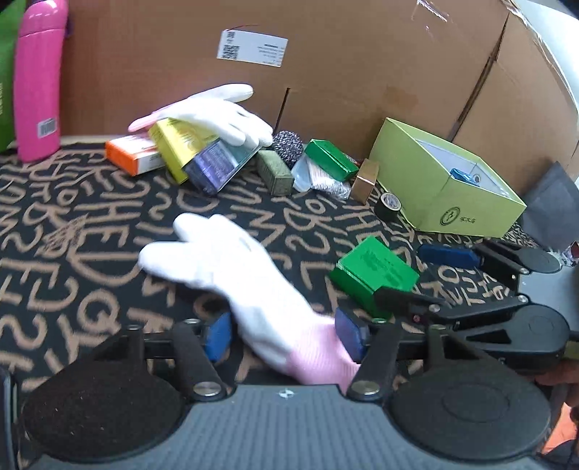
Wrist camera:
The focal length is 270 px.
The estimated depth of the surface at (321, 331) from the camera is 5.4 in.
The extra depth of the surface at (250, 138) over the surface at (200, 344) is 6.4 in.
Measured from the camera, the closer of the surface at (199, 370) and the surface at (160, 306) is the surface at (199, 370).
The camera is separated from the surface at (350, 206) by 11.9 in.
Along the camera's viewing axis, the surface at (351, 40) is 10.5 in out.
